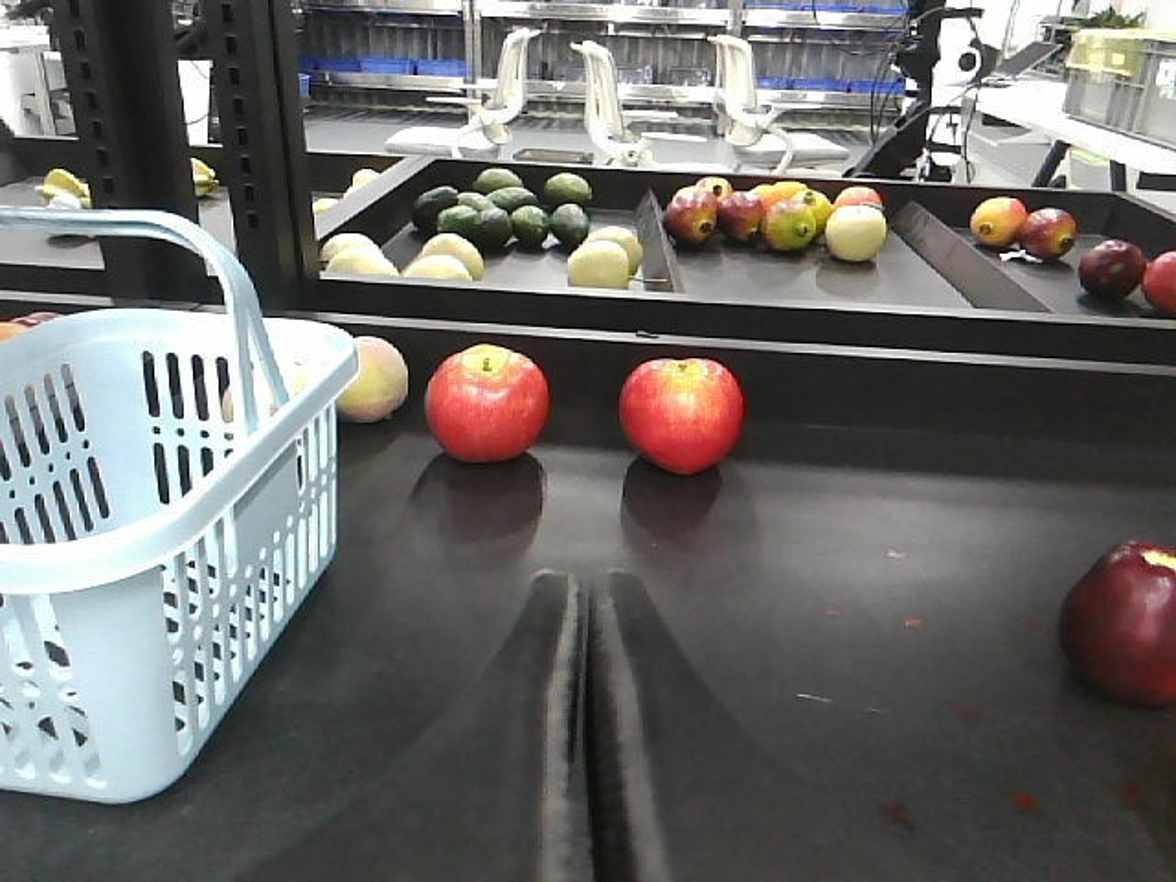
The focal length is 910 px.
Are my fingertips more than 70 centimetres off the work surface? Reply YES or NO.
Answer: NO.
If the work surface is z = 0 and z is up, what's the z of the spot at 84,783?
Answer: Approximately 2.2 centimetres.
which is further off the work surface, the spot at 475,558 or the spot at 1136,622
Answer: The spot at 1136,622.
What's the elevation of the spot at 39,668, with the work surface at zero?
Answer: Approximately 9.0 centimetres.
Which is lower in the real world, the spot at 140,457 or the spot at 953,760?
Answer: The spot at 953,760.
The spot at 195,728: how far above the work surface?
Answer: Approximately 2.9 centimetres.
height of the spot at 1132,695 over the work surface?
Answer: Approximately 1.7 centimetres.
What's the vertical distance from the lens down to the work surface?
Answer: Approximately 35.0 centimetres.
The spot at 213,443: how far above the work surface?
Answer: Approximately 6.8 centimetres.
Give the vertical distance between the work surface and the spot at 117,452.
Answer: Approximately 6.2 centimetres.
